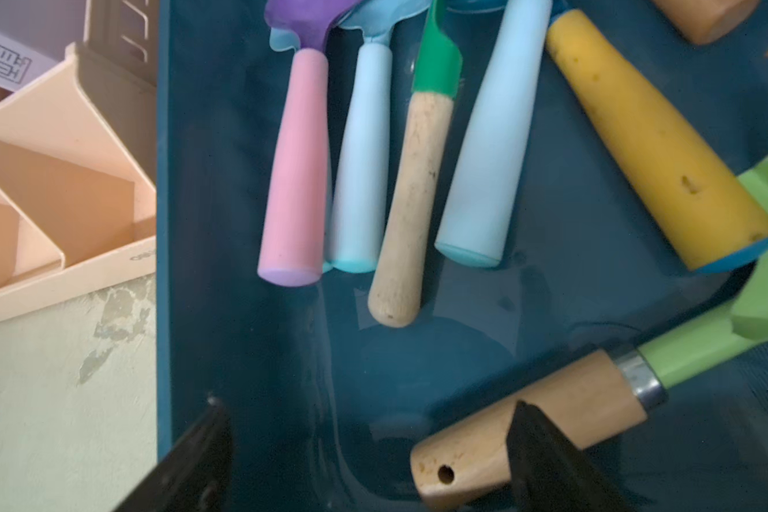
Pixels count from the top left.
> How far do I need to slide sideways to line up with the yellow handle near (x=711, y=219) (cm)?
Roughly 10.2 centimeters to the right.
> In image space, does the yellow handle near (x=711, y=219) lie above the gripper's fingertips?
Yes.
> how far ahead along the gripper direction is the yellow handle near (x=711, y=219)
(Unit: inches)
Roughly 1.7 inches ahead of the tips.
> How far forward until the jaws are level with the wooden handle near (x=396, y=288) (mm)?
About 66 millimeters, forward only.
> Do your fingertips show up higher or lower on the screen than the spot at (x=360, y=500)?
The fingertips are higher in the image.
